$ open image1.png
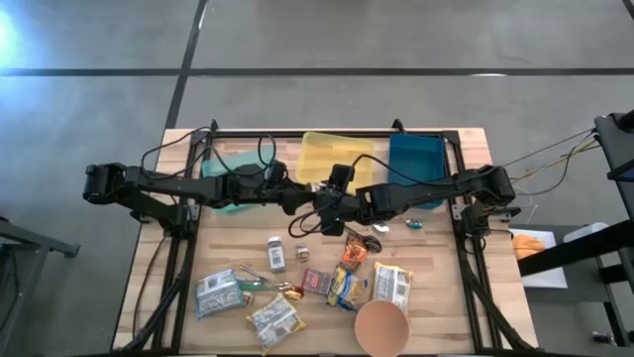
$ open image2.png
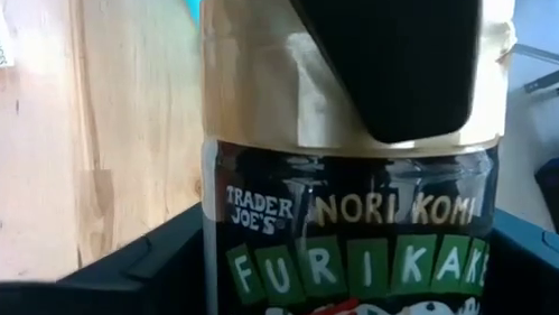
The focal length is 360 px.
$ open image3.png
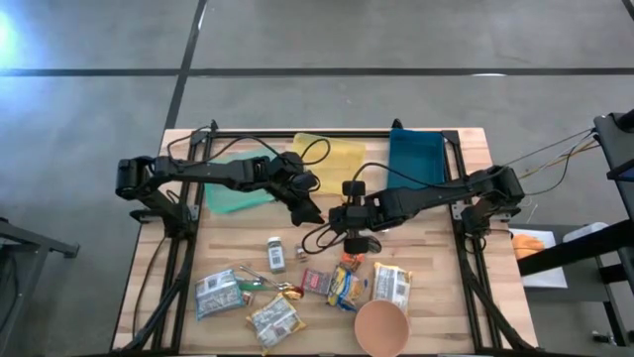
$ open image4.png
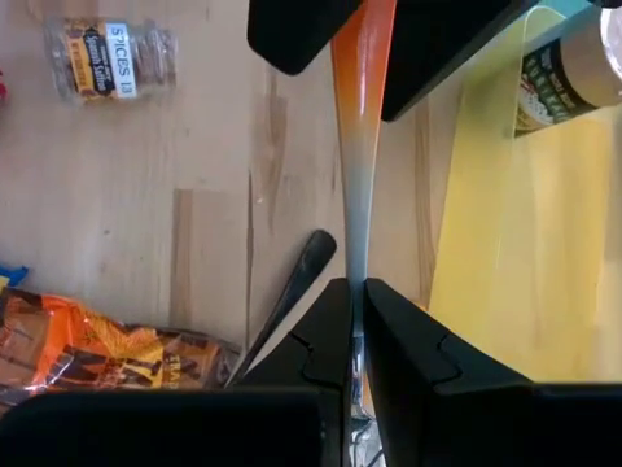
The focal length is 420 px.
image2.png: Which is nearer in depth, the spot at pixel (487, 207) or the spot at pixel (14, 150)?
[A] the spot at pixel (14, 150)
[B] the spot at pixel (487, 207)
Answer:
[B] the spot at pixel (487, 207)
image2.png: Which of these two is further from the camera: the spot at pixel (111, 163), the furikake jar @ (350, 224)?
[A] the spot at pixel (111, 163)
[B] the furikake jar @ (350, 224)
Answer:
[A] the spot at pixel (111, 163)
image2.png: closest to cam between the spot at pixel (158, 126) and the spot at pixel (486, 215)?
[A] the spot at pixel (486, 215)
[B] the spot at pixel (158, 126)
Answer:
[A] the spot at pixel (486, 215)
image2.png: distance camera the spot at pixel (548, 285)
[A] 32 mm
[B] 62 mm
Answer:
[B] 62 mm
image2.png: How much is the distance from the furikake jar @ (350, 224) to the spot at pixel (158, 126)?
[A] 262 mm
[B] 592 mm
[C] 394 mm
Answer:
[A] 262 mm
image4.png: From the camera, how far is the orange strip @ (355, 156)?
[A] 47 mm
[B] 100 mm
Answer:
[B] 100 mm
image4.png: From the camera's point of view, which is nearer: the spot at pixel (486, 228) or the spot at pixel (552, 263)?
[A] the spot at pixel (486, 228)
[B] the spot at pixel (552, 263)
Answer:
[A] the spot at pixel (486, 228)
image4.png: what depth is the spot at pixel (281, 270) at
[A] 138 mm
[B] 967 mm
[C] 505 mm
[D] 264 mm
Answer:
[D] 264 mm
